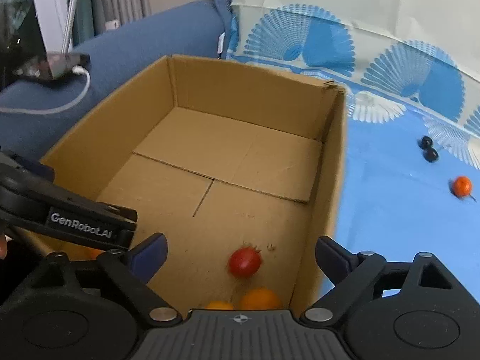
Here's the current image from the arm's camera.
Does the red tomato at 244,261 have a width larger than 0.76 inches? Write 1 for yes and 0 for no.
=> 1
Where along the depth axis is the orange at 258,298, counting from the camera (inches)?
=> 8.2 inches, roughly.
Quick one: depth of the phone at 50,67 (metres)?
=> Close to 0.297 metres.
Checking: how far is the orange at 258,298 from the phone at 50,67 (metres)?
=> Roughly 0.413 metres.
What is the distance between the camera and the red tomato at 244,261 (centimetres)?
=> 24.5 centimetres.
